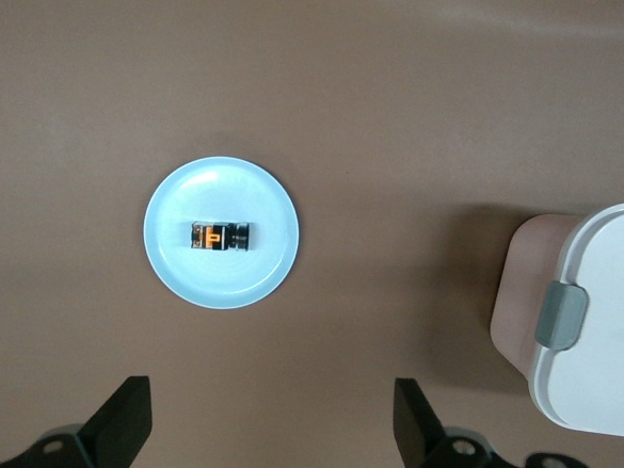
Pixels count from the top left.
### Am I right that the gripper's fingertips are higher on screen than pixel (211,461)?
Yes.

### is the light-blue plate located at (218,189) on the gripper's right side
no

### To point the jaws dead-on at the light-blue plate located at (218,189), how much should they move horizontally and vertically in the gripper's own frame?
Move the gripper 8.8 cm left and 9.9 cm up.

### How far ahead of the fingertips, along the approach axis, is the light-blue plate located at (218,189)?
That'd be 34.4 cm.

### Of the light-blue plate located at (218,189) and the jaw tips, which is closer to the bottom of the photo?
The jaw tips are closer to the bottom edge than the light-blue plate located at (218,189).

